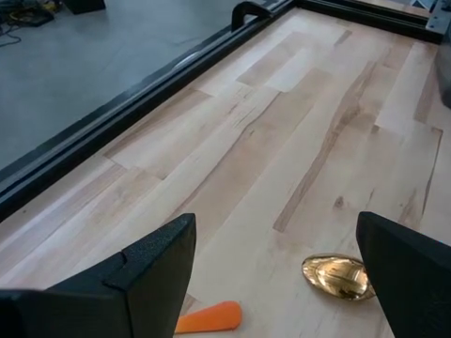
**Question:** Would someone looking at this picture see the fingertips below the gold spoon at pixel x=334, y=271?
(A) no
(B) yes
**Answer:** (A) no

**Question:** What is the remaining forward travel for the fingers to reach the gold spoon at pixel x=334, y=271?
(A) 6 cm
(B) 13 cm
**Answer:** (B) 13 cm

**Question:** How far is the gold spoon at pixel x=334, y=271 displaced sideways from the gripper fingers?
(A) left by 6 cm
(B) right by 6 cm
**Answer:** (B) right by 6 cm

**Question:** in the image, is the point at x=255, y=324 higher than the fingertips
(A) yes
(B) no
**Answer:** (B) no

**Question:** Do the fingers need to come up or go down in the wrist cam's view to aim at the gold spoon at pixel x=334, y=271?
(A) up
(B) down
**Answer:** (B) down

